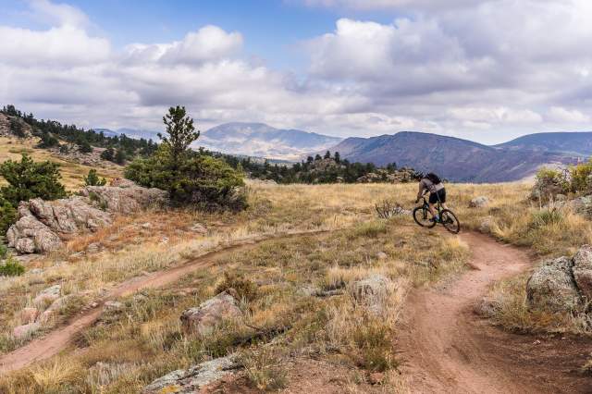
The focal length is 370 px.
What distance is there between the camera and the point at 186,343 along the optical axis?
673cm

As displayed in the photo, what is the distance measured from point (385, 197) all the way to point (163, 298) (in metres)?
22.1

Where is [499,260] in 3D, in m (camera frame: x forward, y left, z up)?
(11.12, -6.21, -1.93)

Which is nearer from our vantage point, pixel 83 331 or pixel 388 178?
pixel 83 331

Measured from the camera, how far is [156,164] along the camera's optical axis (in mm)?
28234

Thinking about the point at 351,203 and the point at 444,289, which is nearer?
the point at 444,289

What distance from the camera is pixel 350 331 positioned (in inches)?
224

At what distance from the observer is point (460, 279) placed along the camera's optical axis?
30.9 ft

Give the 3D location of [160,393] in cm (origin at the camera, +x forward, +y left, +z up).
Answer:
(454, 169, -244)

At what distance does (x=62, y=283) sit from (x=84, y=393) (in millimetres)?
9262

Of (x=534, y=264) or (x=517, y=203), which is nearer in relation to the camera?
(x=534, y=264)

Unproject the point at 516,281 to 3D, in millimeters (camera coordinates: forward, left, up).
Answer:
(8375, -5058, -1941)

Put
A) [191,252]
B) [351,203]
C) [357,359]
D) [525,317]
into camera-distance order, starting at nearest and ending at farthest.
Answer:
[357,359] → [525,317] → [191,252] → [351,203]

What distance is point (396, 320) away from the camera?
6.45 metres

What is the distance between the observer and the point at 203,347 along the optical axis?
6.41 meters

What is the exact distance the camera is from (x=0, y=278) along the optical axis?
14.7 meters

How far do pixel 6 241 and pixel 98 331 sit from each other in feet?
46.7

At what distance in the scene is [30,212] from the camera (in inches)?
810

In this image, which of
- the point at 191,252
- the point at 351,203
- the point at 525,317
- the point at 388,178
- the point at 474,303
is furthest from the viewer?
the point at 388,178

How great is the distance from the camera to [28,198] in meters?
22.9

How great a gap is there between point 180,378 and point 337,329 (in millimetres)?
2364

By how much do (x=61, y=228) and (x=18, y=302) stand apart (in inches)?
370

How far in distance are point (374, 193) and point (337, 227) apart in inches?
533
